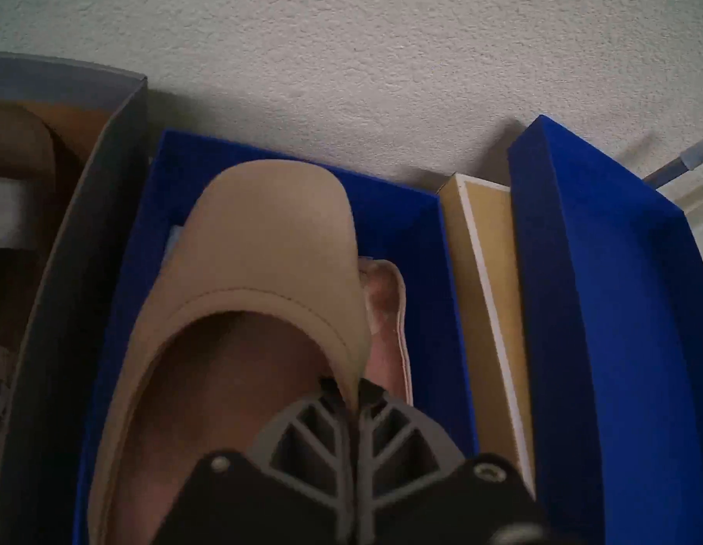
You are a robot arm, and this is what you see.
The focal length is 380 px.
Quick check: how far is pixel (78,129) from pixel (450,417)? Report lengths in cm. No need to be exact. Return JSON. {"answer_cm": 24}
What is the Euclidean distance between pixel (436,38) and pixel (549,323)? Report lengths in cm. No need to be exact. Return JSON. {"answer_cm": 17}
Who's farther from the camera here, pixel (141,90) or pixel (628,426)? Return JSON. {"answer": "pixel (628,426)"}
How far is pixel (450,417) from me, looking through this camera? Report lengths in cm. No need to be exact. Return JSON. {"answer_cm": 19}
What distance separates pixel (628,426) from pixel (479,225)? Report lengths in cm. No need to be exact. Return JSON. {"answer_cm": 14}
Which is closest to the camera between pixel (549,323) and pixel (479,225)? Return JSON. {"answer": "pixel (549,323)"}
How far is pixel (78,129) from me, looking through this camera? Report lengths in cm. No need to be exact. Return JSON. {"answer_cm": 17}
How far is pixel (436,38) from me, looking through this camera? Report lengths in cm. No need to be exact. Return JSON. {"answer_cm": 22}
